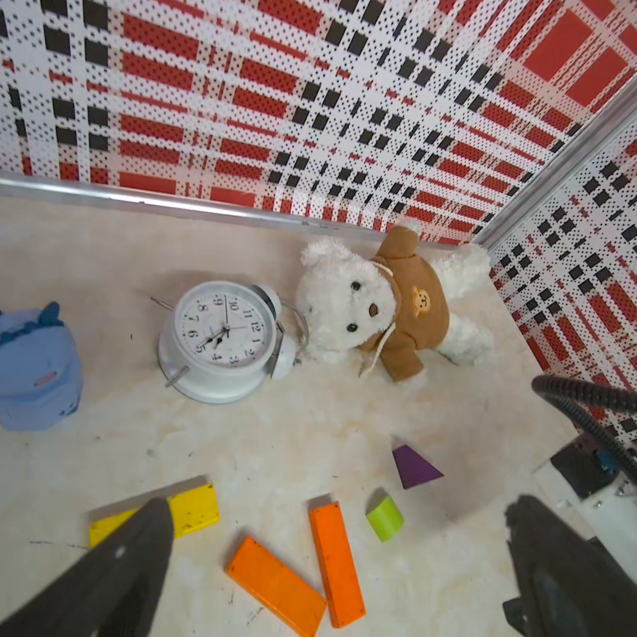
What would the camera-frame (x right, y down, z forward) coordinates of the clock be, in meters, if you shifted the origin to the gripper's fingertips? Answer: (-0.113, -0.024, 0.256)
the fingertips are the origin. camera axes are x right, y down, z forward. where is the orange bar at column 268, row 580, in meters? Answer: (-0.058, 0.155, 0.201)
